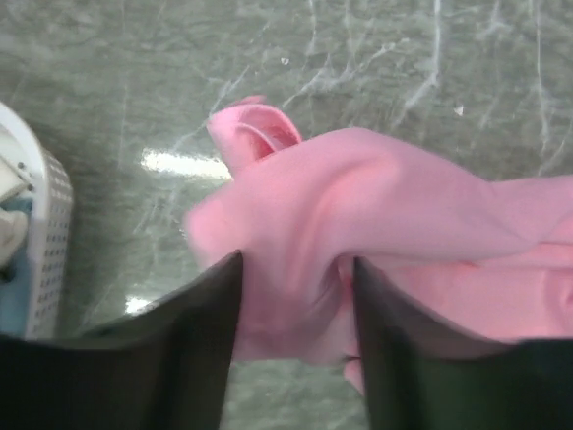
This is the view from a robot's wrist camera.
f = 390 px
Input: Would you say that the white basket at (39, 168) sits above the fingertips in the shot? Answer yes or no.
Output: Yes.
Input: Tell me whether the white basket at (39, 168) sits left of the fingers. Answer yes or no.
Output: Yes.
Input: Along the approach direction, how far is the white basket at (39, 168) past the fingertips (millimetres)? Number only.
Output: 104
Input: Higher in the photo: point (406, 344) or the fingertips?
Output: The fingertips.
